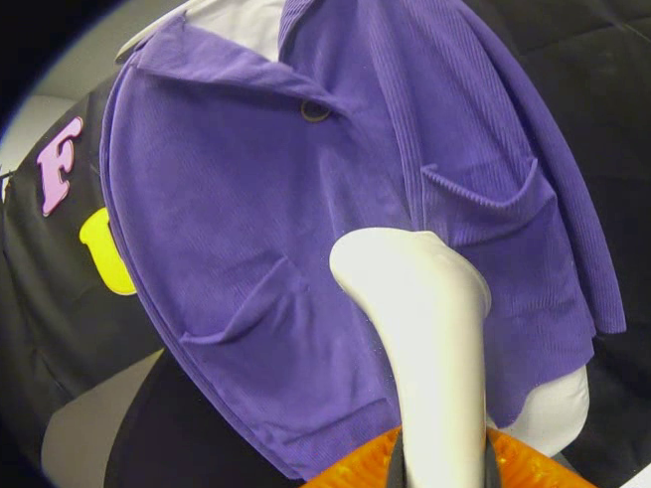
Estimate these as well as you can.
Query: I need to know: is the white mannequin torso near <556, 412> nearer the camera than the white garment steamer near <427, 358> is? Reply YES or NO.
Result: NO.
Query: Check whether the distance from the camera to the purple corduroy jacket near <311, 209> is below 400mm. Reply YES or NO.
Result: YES.
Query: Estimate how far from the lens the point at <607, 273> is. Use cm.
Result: Approx. 20.3cm.
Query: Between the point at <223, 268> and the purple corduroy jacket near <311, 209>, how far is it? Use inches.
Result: Approx. 3.3in.
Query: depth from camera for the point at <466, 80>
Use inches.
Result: Approx. 7.7in.
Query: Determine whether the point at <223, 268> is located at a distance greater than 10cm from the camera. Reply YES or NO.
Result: YES.
